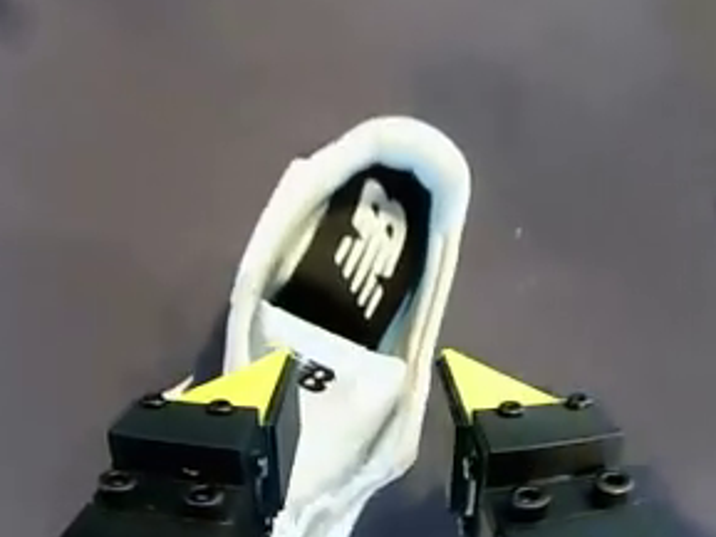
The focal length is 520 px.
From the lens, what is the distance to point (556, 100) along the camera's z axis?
317mm

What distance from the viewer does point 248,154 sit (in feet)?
0.899

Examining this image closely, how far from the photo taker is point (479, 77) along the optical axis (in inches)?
12.04

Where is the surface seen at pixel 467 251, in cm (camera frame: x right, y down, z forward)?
(6.2, -0.9, 29.5)

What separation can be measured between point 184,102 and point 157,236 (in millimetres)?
76

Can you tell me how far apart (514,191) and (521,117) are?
0.050m

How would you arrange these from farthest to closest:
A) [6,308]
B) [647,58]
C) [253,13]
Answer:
[647,58], [253,13], [6,308]

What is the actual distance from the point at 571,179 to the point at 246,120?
0.673ft

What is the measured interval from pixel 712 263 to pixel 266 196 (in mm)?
329

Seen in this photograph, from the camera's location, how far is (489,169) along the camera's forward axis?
11.91 inches

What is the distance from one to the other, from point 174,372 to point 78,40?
19.9 centimetres

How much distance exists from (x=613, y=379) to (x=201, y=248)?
265mm

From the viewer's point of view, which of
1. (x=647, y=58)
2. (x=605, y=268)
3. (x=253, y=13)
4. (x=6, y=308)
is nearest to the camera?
(x=6, y=308)

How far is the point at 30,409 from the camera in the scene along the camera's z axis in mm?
239

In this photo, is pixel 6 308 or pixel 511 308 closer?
pixel 6 308

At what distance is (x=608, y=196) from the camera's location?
0.319 metres

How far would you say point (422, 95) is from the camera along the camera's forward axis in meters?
0.297

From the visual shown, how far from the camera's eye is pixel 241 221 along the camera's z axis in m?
0.271

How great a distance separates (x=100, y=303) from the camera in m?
0.252

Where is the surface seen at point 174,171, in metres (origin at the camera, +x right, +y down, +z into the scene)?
(-0.099, -0.049, 0.265)

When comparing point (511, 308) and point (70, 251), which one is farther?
point (511, 308)

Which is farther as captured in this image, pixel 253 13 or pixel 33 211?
pixel 253 13

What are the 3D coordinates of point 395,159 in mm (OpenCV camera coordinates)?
(13, -38, 179)
